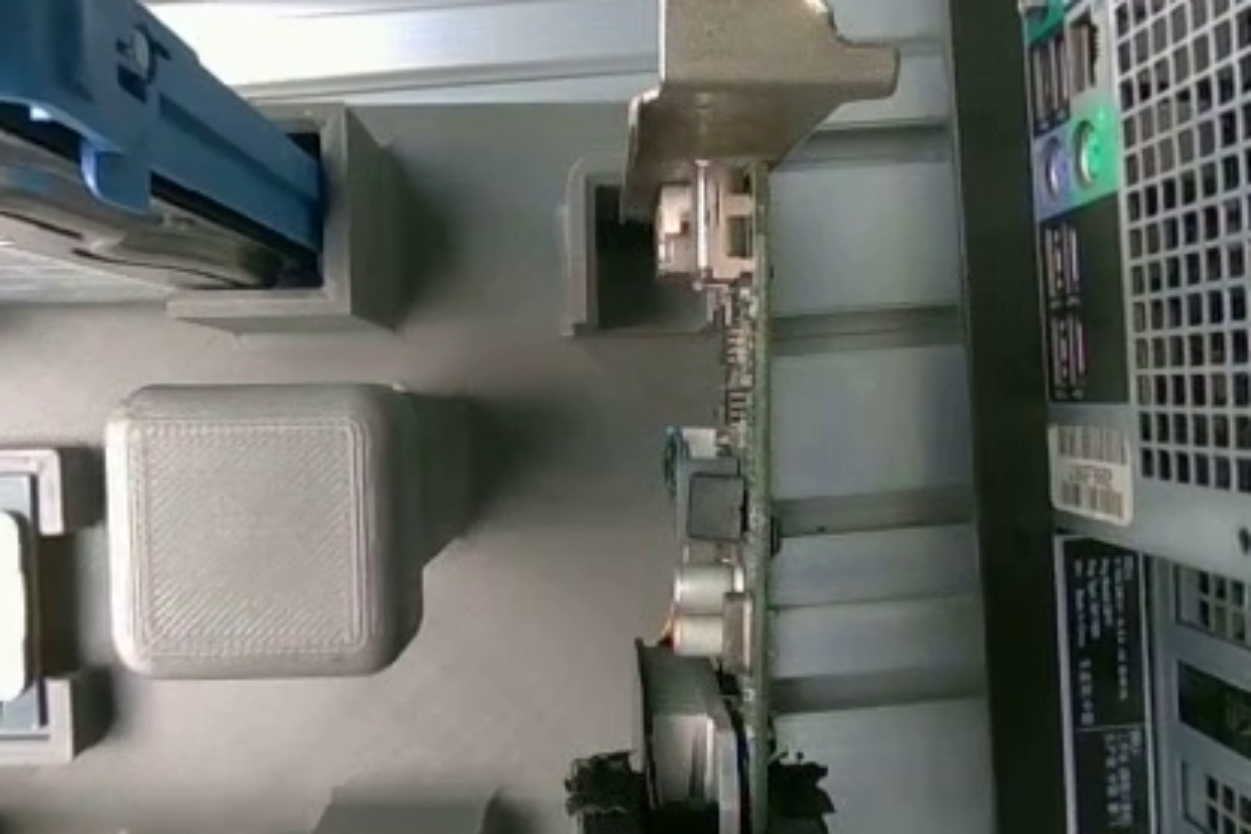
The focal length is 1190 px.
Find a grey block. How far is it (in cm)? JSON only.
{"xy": [276, 569], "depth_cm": 11.5}
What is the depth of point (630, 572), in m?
0.26
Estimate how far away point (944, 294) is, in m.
0.26
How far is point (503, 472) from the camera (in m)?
0.26
